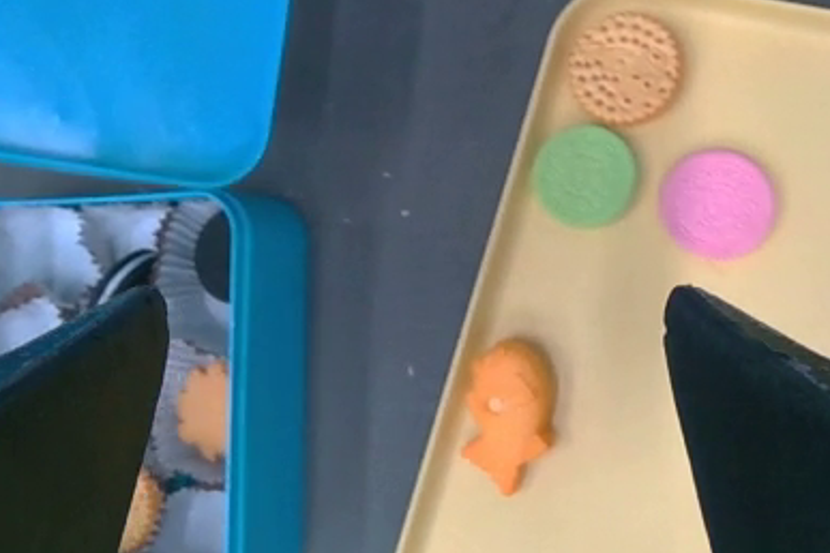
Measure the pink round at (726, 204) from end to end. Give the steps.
Actual span ≈ 4.5 cm
Endpoints: (659, 204), (775, 204)
Span in the image = 775 − 659 = 116 px
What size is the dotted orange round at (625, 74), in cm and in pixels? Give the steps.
Actual span ≈ 4.8 cm
Endpoints: (625, 13), (625, 125)
Span in the image = 125 − 13 = 112 px
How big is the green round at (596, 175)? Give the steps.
Actual span ≈ 4.4 cm
Endpoints: (532, 175), (638, 175)
Span in the image = 638 − 532 = 106 px
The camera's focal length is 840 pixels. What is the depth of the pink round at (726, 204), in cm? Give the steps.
Depth = focal length × actual span / span in the image = 840 × 4.5 / 116 = 32.6 cm
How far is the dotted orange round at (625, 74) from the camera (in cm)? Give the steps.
Depth = focal length × actual span / span in the image = 840 × 4.8 / 112 = 36.0 cm
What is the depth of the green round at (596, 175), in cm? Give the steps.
Depth = focal length × actual span / span in the image = 840 × 4.4 / 106 = 34.9 cm
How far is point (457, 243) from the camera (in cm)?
38.1
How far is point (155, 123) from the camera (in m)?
0.299
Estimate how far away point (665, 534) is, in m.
0.335
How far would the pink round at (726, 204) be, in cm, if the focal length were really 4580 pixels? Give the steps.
Depth = focal length × actual span / span in the image = 4580 × 4.5 / 116 = 177.7 cm
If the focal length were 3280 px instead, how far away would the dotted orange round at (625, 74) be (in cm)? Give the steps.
Depth = focal length × actual span / span in the image = 3280 × 4.8 / 112 = 140.6 cm
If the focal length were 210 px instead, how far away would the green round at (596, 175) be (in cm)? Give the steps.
Depth = focal length × actual span / span in the image = 210 × 4.4 / 106 = 8.7 cm
